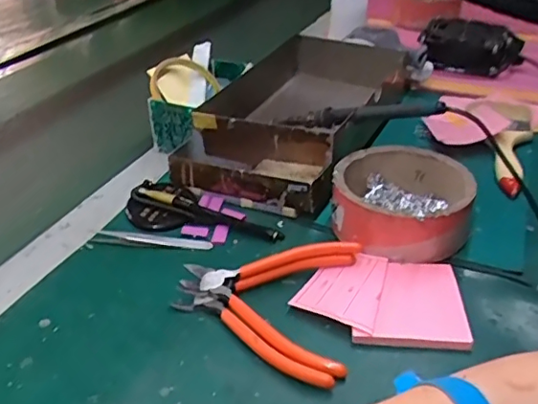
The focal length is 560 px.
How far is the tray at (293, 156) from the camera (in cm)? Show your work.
Edge pixels: (172, 182), (404, 54)
True span parallel to the image plane ≈ 30.9 cm
Span in the image = √((404 − 172)² + (182 − 54)²) = 265 px
Distance from the camera = focal length × true span / span in the image = 560 × 30.9 / 265 = 65.3 cm
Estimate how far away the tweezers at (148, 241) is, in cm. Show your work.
Edge pixels: (96, 233), (213, 247)
True span parallel to the image plane ≈ 10.7 cm
Span in the image = √((213 − 96)² + (247 − 233)²) = 118 px
Distance from the camera = focal length × true span / span in the image = 560 × 10.7 / 118 = 50.8 cm
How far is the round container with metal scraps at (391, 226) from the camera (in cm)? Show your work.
Edge pixels: (331, 195), (476, 195)
True span parallel to the image plane ≈ 13.1 cm
Span in the image = 476 − 331 = 145 px
Distance from the camera = focal length × true span / span in the image = 560 × 13.1 / 145 = 50.6 cm
